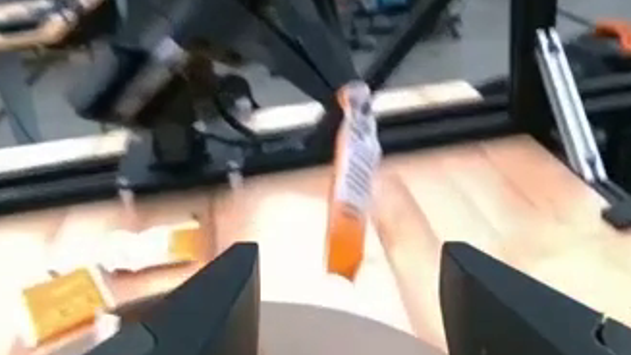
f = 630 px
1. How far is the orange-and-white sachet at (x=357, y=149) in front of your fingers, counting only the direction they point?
Roughly 12.0cm.
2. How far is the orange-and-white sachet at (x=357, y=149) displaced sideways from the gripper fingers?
Close to 1.2cm right.
